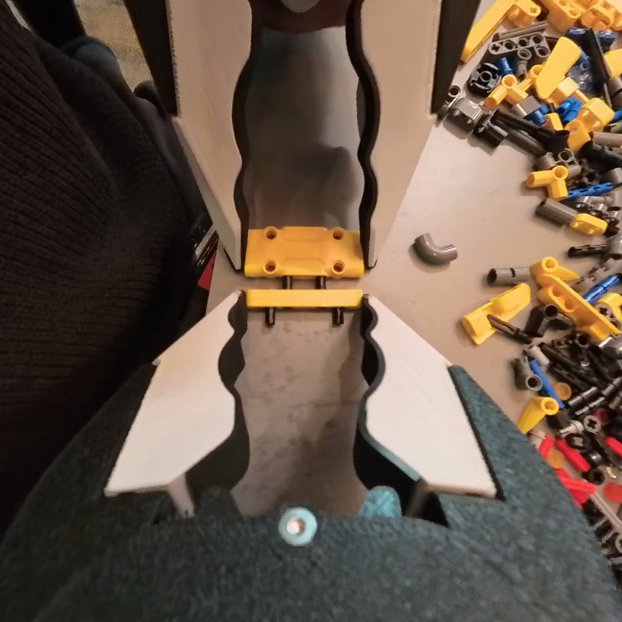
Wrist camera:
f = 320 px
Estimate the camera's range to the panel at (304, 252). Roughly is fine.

153 mm

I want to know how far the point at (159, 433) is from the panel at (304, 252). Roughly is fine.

105 mm

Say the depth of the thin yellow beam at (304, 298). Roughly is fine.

150 mm

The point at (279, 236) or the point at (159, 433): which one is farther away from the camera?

the point at (279, 236)

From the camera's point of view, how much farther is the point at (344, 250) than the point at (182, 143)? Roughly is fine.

37 mm

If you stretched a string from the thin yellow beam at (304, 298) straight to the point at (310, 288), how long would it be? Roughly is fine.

10 mm

